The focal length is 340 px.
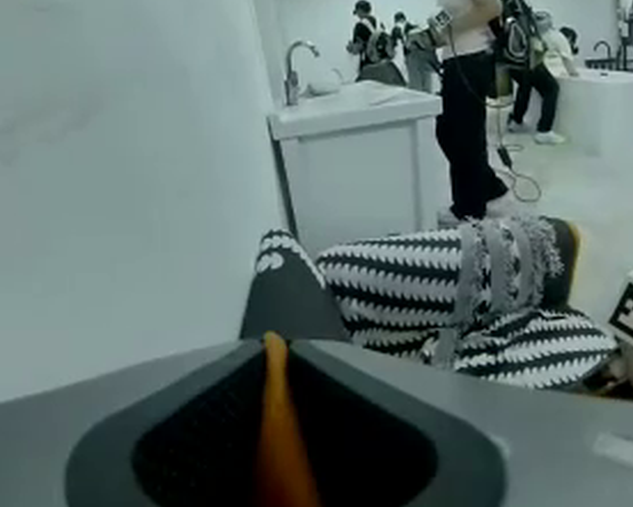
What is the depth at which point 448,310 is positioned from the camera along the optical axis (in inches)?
26.97

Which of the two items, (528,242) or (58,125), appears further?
(528,242)

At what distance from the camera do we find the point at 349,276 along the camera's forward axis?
68.7 centimetres

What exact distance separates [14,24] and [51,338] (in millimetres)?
160

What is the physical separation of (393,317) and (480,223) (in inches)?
10.72

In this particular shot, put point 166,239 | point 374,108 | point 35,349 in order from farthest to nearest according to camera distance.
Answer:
point 374,108
point 166,239
point 35,349

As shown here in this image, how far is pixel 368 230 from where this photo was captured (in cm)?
113.3

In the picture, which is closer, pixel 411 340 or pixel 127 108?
pixel 127 108

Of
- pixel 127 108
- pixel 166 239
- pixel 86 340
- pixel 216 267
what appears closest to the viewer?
pixel 86 340

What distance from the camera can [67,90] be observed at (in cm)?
15.6

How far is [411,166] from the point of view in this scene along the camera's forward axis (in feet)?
3.39

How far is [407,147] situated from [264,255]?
643 mm

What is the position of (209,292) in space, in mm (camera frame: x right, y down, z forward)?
(-111, 43, 358)

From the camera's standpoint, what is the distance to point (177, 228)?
29.8 centimetres

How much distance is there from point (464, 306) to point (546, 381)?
206 millimetres

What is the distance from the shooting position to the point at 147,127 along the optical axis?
0.835 ft

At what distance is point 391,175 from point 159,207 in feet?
2.89

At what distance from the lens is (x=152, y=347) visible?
0.762 ft

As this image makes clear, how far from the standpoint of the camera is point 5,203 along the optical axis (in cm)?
11.8

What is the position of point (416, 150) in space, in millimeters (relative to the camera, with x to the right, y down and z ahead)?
(308, -305, 1005)

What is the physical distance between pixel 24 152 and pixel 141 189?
0.368 feet

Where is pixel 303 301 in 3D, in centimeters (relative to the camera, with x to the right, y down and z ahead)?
(-1.8, 7.0, 50.4)

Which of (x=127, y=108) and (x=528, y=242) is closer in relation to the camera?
(x=127, y=108)
